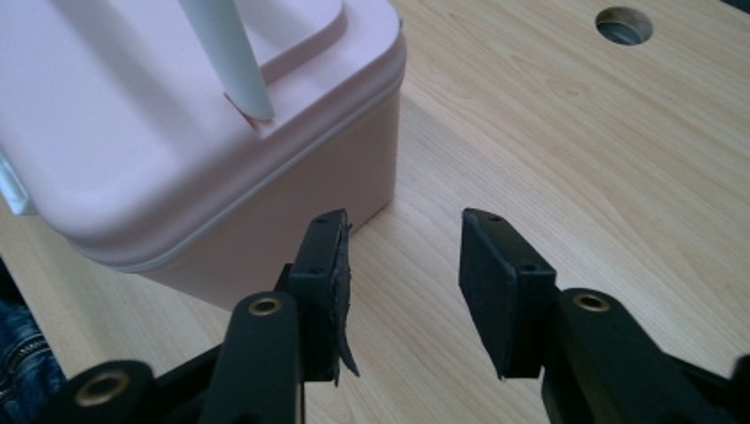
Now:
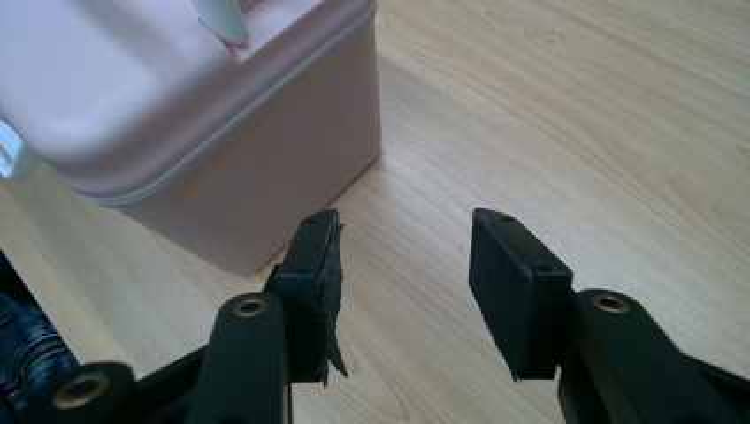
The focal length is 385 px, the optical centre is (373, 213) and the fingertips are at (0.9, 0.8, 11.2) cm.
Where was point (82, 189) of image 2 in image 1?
[101, 260]
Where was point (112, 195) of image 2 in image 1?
[132, 263]
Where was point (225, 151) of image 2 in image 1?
[241, 218]
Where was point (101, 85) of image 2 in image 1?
[122, 159]
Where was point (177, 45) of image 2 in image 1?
[200, 120]
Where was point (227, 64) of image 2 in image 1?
[249, 141]
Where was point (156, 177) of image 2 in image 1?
[174, 248]
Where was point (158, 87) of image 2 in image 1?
[178, 166]
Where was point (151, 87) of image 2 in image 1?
[171, 166]
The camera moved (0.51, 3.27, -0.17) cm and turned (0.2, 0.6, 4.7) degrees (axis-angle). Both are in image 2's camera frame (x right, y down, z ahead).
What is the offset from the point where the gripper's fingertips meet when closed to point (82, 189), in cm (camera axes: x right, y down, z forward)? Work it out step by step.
In image 1: (101, 260)
Lens distortion: small
With the camera's turn undone = (101, 260) rotated by (-0.2, -0.6, -4.7) degrees = (100, 284)
Parallax in y = 284 - 189 = 95 px
Pixels from centre = 284 - 213 = 71 px
Depth = (focal length * move down - pixels from centre * move ahead) / parallax = (385 * 3.27 - 71 * (-0.17)) / 95 = (1258.95 - (-12.07)) / 95 = 1271.02 / 95 = 13.4 cm
Right of the camera = (x - centre x) * depth / focal length = (82 - 373) * 13.4 / 385 = -10.1 cm
Down from the camera = (y - centre y) * depth / focal length = (189 - 213) * 13.4 / 385 = -0.8 cm
Offset = (right, down, depth) - fingertips = (-10.1, -0.8, 13.4) - (0.9, 0.8, 11.2) = (-11.0, -1.6, 2.2) cm
Between the fingers? no
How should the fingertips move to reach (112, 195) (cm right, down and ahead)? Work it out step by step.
In image 1: (132, 263)
Lens distortion: small
With the camera's turn undone = (132, 263) rotated by (-0.2, -0.6, -4.7) degrees = (131, 285)
Parallax in y = 285 - 195 = 90 px
Pixels from centre = 285 - 213 = 72 px
Depth = (focal length * move down - pixels from centre * move ahead) / parallax = (385 * 3.27 - 72 * (-0.17)) / 90 = (1258.95 - (-12.24)) / 90 = 1271.19 / 90 = 14.1 cm
Right of the camera = (x - centre x) * depth / focal length = (112 - 373) * 14.1 / 385 = -9.6 cm
Down from the camera = (y - centre y) * depth / focal length = (195 - 213) * 14.1 / 385 = -0.7 cm
Offset = (right, down, depth) - fingertips = (-9.6, -0.7, 14.1) - (0.9, 0.8, 11.2) = (-10.5, -1.5, 2.9) cm
Between the fingers? no
